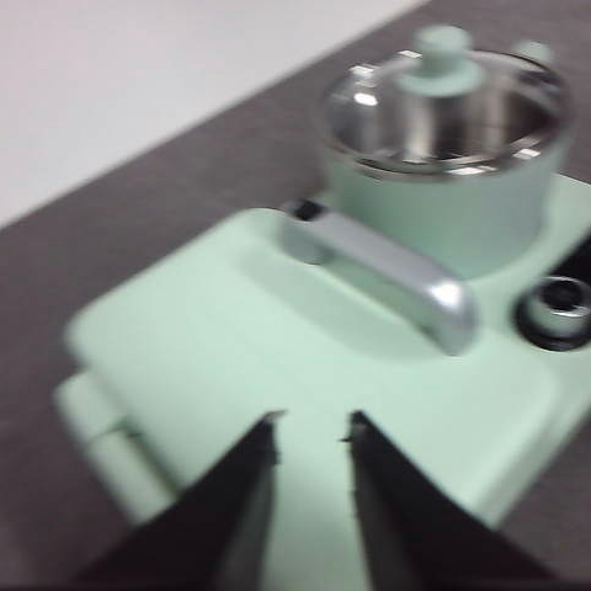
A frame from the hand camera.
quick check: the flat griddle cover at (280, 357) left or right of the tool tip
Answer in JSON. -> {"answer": "left"}
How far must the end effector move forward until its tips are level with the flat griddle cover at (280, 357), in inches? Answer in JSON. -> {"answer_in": 6.8}
